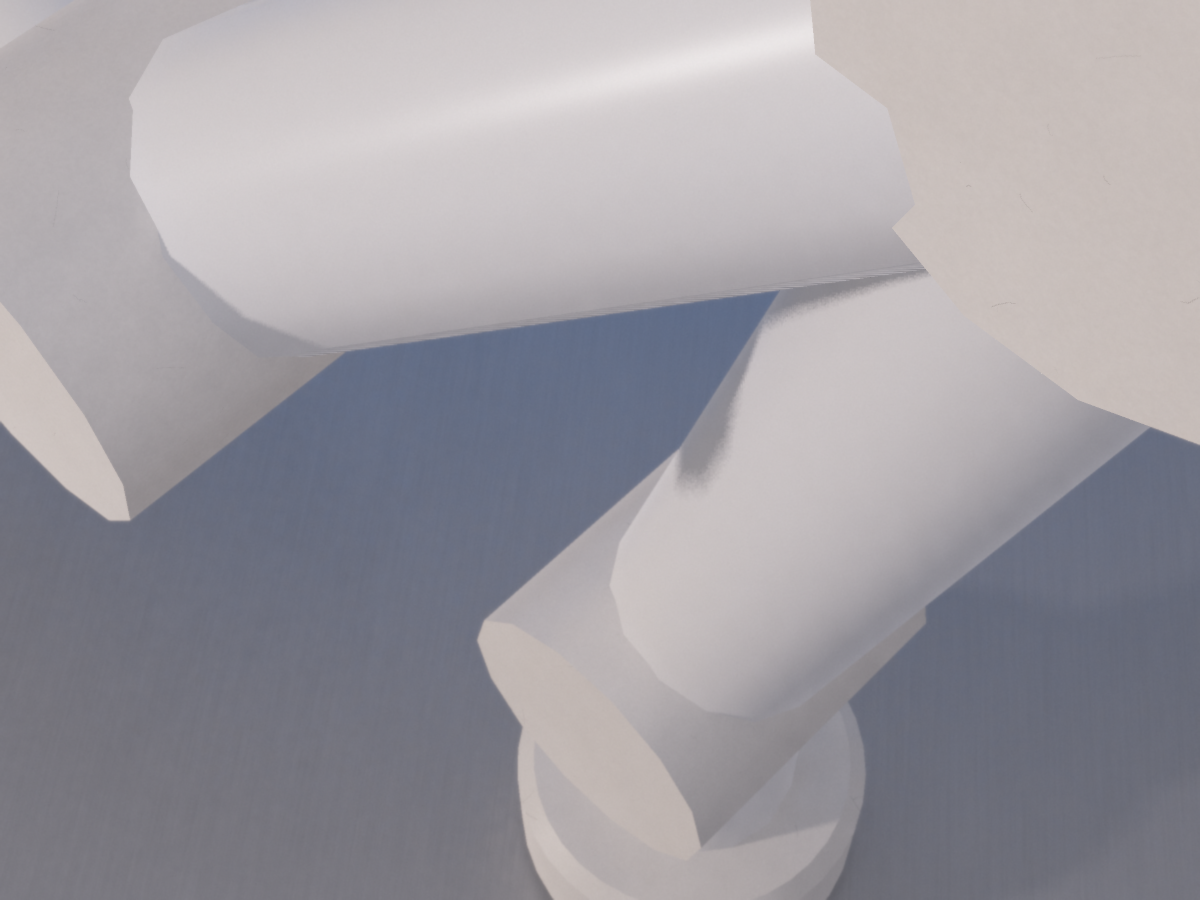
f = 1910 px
<question>Looking at this photo, what's the depth of the spot at [222, 440]? Answer in mm. Tell me briefly.</question>
<answer>Roughly 272 mm from the viewpoint.</answer>
<question>camera to the spot at [506, 809] distance pls
Answer in mm. Answer in a sentence.</question>
<answer>I'd estimate 485 mm.</answer>
<question>Looking at this photo, what's the depth of the spot at [1141, 497]? Answer in mm. Tell me briefly.</question>
<answer>Maybe 531 mm.</answer>
<question>Check whether the distance from the camera to the spot at [990, 422] exceeds 140 mm. Return a boolean.</question>
<answer>True</answer>
